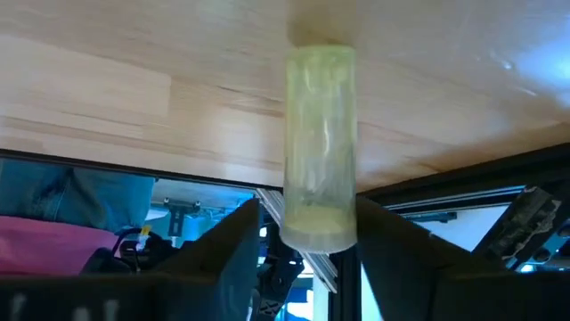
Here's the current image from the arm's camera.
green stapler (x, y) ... Not in view
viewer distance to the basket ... Not in this picture
